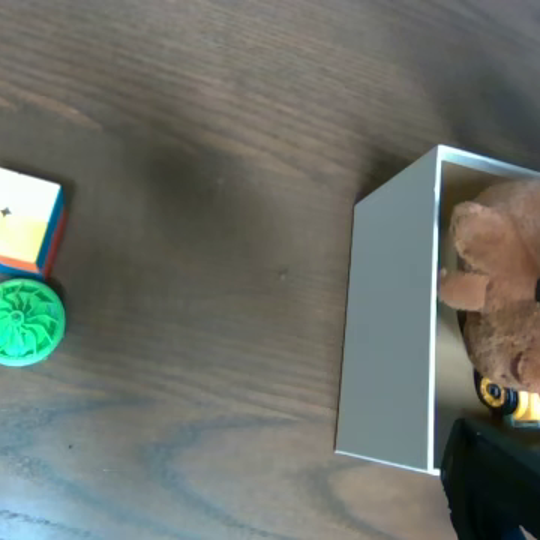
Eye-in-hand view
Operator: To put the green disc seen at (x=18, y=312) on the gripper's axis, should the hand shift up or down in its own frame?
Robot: down
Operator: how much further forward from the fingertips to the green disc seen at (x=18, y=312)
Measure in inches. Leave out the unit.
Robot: 6.8
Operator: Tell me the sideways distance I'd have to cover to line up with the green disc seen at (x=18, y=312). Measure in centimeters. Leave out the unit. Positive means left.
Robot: 10.9
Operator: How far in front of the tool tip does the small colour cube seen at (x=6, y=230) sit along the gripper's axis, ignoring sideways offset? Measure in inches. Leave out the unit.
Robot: 7.2
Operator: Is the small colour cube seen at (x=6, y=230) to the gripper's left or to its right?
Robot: left
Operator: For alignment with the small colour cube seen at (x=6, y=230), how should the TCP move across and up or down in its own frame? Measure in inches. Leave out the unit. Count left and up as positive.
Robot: [4.3, -1.1]
